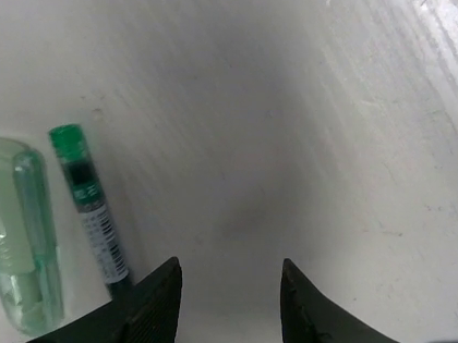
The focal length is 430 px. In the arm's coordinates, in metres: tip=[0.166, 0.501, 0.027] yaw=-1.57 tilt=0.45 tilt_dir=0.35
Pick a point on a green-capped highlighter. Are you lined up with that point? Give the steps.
Green-capped highlighter: pixel (1, 170)
Going straight down, the gripper lands at: (233, 257)
Error right in the picture ~ -0.075 m
Error up in the picture ~ 0.034 m
Picture right, in the arm's axes = (cos(yaw), sin(yaw)) = (cos(-1.57), sin(-1.57)) = (0.001, -1.000)
Picture up, in the arm's axes = (-sin(yaw), cos(yaw)) = (1.000, 0.001)
Move = error right * picture right + error up * picture up = -0.075 * (0.001, -1.000) + 0.034 * (1.000, 0.001) = (0.034, 0.075) m
New position = tip + move = (0.166, 0.501) + (0.034, 0.075) = (0.200, 0.576) m
Distance to move = sqrt(0.034**2 + 0.075**2) = 0.082 m
Lined up (within 0.02 m)? 0.082 >= 0.02, so no
